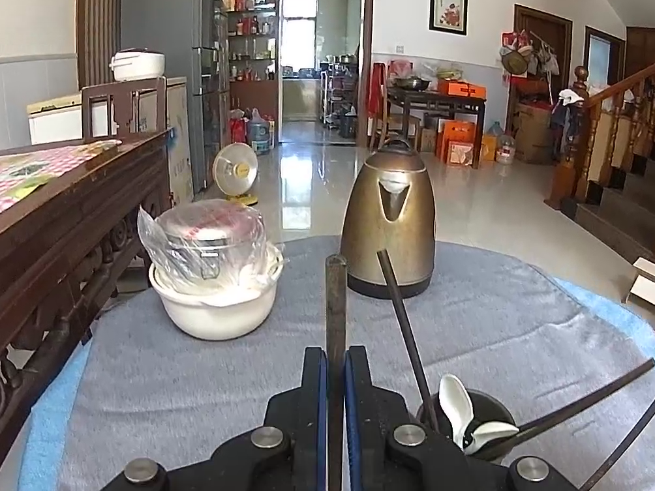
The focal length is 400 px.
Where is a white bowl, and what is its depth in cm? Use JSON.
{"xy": [232, 315], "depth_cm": 47.9}
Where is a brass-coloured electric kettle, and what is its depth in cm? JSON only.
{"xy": [392, 194], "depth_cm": 55.0}
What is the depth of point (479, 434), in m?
0.256
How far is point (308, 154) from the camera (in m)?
4.026
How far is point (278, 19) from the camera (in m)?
3.933
